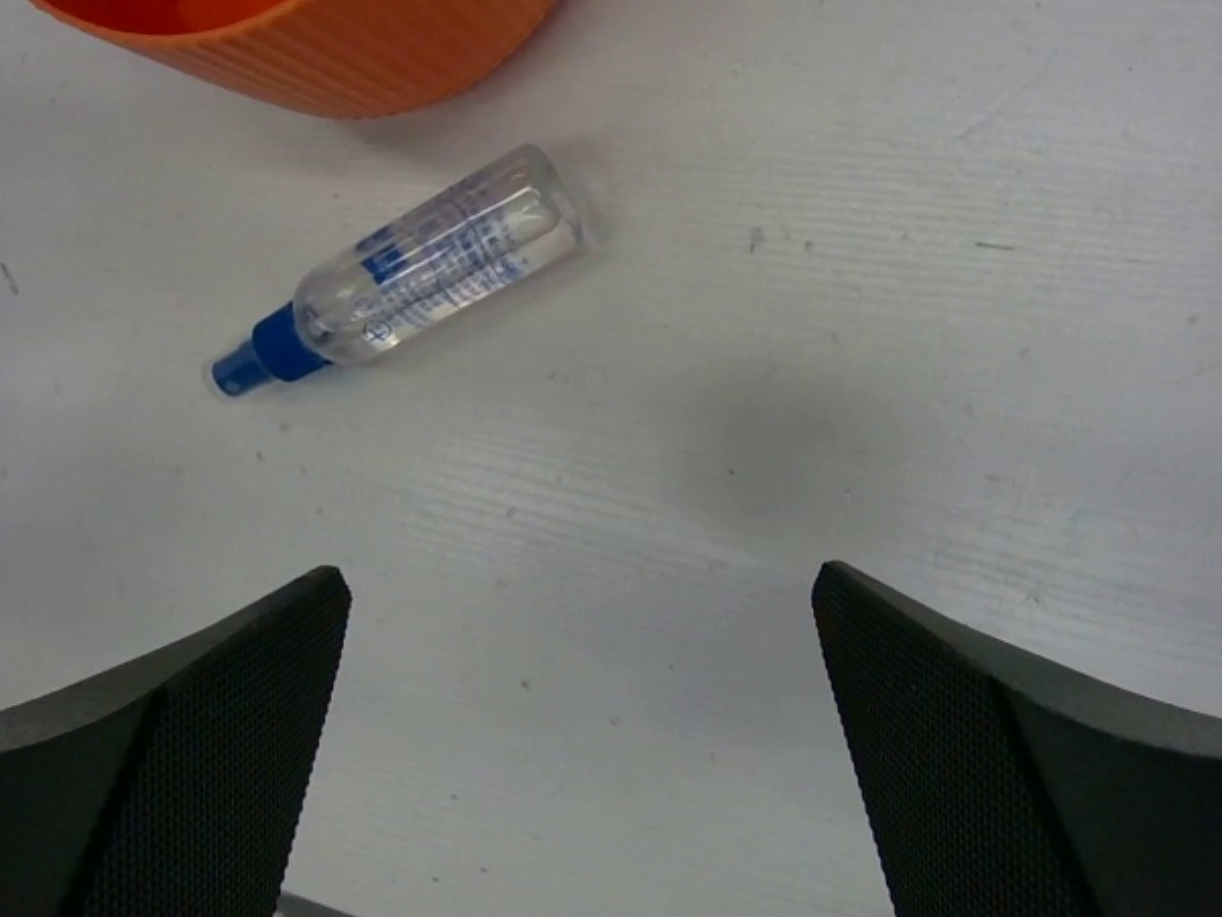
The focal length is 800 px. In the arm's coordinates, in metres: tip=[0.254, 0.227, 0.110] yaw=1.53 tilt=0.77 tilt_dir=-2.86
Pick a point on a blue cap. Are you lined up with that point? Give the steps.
Blue cap: at (275, 354)
Spot straight below the gripper: (680, 479)
Offset right in the image ≈ -0.122 m
Offset up in the image ≈ 0.037 m
Image right, in the arm's axes = (cos(yaw), sin(yaw)) = (cos(1.53), sin(1.53)) = (0.041, 0.999)
Image up, in the arm's axes = (-sin(yaw), cos(yaw)) = (-0.999, 0.041)
Move = offset right × image right + offset up × image up = -0.122 × (0.041, 0.999) + 0.037 × (-0.999, 0.041) = (-0.042, -0.120) m
Target = tip + move = (0.254, 0.227) + (-0.042, -0.120) = (0.212, 0.107) m
Length of the move = √((-0.042)² + (-0.120)²) = 0.127 m
Lined up (within 0.02 m)? 0.127 ≥ 0.02, so no
